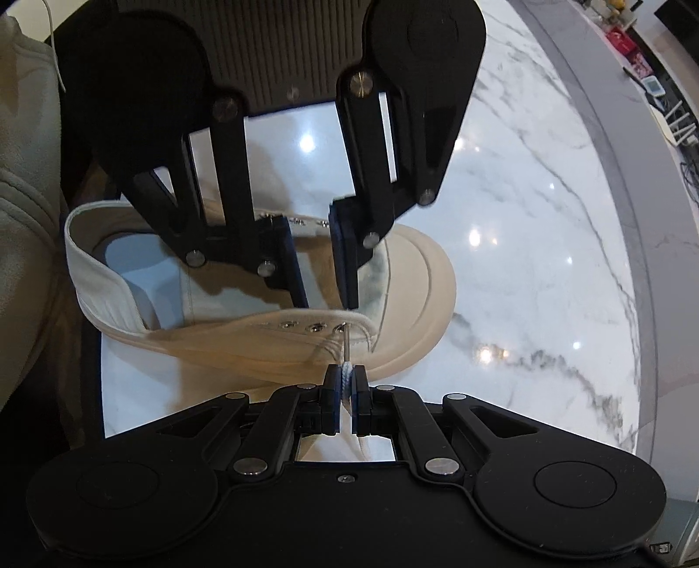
depth check: the spot at pixel (439, 356) vs the spot at pixel (431, 440), which is farther
The spot at pixel (439, 356) is farther.
The spot at pixel (390, 305) or the spot at pixel (529, 312): which one is farther away from the camera?
The spot at pixel (529, 312) is deeper.
In this picture, how far from the camera is the spot at pixel (461, 52) in centimeters?
Depth: 7 cm.
Verify: the spot at pixel (565, 427) has smaller depth from the camera than the spot at pixel (212, 373). (Y/N)
N.
